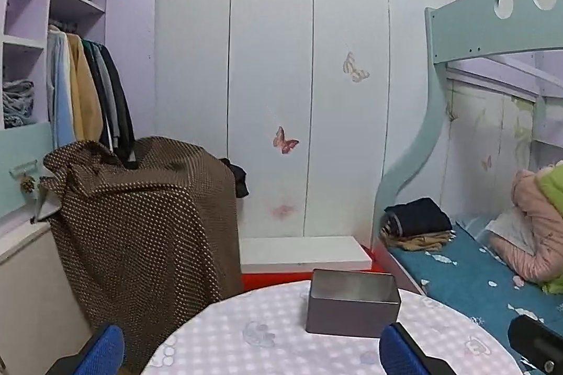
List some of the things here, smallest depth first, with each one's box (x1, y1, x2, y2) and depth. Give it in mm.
- gray rectangular box: [305, 269, 401, 338]; 449 mm
- brown pine cone: [20, 175, 35, 195]; 775 mm
- hanging jacket: [47, 30, 76, 148]; 887 mm
- hanging jacket: [67, 35, 103, 141]; 1001 mm
- hanging jacket: [100, 46, 135, 164]; 1290 mm
- tan folded clothing: [380, 229, 452, 251]; 1346 mm
- black folded clothing: [386, 197, 452, 238]; 1379 mm
- black folded clothing: [220, 158, 250, 199]; 1435 mm

